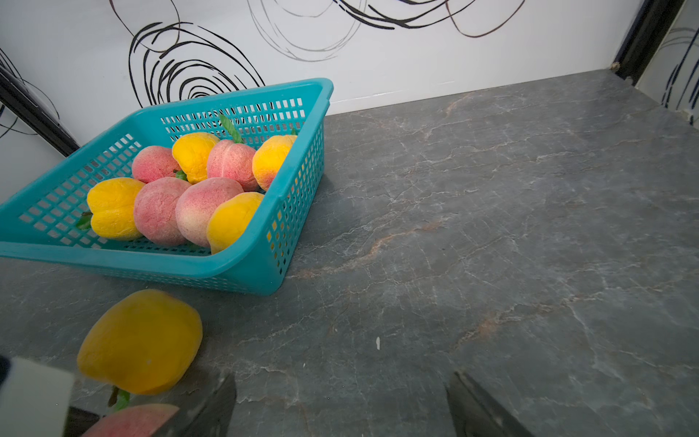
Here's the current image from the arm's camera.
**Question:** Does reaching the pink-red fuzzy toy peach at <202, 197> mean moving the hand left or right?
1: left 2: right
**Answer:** 1

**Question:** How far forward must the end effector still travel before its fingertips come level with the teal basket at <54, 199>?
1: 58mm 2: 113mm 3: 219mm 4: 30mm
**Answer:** 3

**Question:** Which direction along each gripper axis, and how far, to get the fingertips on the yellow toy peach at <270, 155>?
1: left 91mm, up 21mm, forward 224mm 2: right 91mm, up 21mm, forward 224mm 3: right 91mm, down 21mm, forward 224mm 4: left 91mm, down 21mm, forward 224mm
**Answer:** 1

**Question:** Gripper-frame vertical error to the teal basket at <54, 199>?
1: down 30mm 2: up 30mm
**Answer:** 1

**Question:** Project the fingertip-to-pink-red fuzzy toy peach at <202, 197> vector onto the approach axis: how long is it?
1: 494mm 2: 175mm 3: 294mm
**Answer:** 2

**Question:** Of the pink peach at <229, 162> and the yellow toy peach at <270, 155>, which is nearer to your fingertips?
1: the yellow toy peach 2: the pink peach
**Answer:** 1

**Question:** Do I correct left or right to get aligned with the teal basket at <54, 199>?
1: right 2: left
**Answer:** 2

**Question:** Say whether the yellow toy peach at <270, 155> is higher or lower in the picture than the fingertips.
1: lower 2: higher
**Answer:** 2

